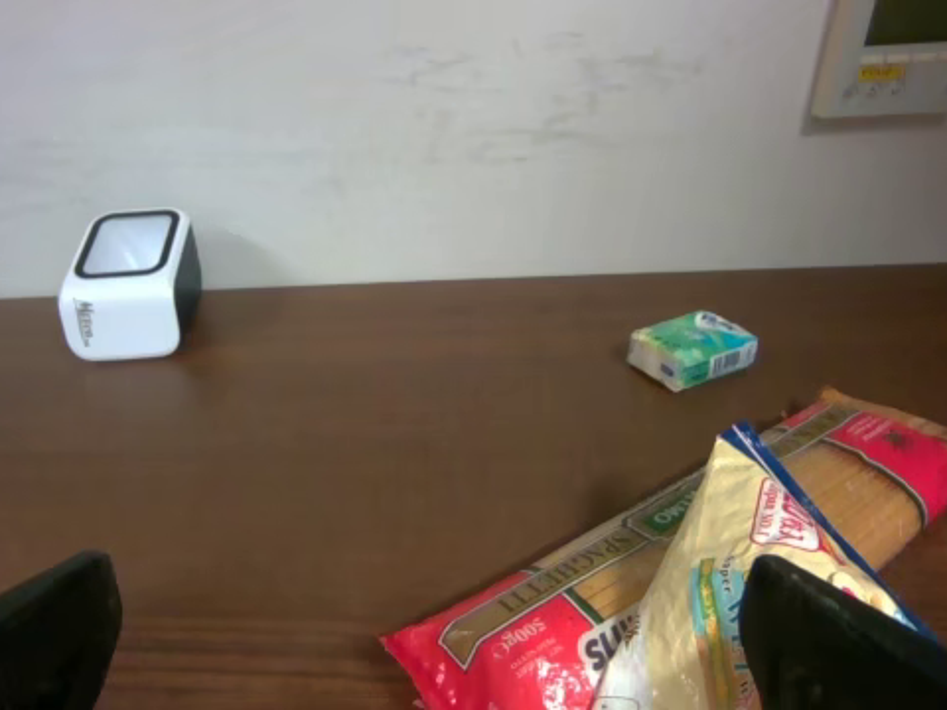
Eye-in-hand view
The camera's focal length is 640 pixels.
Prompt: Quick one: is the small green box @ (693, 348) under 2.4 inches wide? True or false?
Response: False.

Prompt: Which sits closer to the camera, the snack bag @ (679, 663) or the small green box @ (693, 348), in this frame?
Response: The snack bag is the nearer one.

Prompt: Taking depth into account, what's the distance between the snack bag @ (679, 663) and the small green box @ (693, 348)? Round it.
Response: Straight line: 28 centimetres.

